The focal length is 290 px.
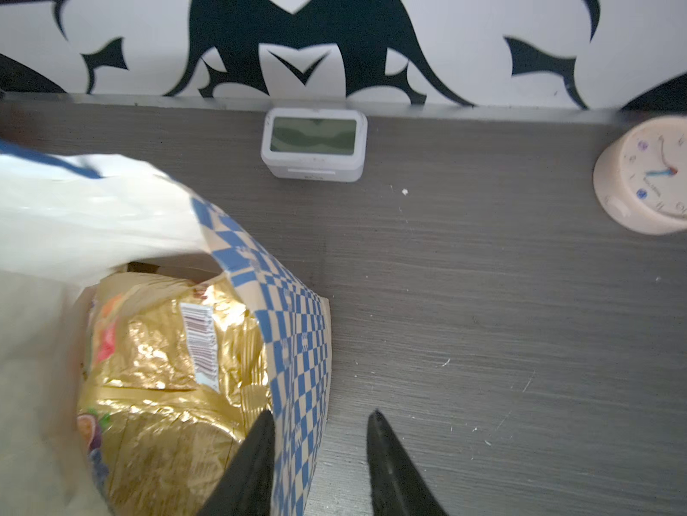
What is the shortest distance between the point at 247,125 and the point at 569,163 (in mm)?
452

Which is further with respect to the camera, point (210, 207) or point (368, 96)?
point (368, 96)

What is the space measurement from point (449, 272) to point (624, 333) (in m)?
0.199

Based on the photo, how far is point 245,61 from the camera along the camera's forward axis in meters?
0.415

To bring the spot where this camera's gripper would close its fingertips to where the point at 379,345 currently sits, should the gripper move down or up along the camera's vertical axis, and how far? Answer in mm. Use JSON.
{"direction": "down", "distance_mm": 49}

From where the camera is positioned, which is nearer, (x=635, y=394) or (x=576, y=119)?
(x=635, y=394)

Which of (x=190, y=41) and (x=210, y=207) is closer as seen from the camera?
(x=210, y=207)

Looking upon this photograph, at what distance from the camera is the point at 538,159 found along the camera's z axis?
15.64 inches

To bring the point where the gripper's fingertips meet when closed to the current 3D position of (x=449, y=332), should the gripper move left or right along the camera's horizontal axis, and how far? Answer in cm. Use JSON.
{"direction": "right", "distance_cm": 13.2}

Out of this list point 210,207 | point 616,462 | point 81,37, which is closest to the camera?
point 210,207

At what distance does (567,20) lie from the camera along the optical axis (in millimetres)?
326

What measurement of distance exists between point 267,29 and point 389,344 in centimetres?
40.3

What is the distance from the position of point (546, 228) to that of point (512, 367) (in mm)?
166

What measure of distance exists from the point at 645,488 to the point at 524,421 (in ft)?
0.401

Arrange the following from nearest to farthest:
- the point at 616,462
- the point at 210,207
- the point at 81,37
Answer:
the point at 210,207
the point at 616,462
the point at 81,37

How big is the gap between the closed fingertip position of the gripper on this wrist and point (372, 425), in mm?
14

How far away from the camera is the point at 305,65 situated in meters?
0.410

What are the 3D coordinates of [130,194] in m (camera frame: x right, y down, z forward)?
(-0.083, -0.023, 0.107)

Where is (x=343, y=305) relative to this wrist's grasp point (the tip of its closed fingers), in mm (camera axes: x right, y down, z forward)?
(3, 5, 275)

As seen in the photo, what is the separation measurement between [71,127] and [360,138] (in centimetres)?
50.5

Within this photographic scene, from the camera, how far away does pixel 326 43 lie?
379 millimetres

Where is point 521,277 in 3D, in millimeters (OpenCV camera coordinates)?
(216, 23, 365)

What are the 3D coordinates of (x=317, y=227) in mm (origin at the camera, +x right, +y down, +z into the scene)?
(-37, -38, 394)

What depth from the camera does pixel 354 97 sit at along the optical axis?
17.60 inches

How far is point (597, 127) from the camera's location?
40.5cm

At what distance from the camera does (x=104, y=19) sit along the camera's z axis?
373 millimetres

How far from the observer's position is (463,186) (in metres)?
0.394
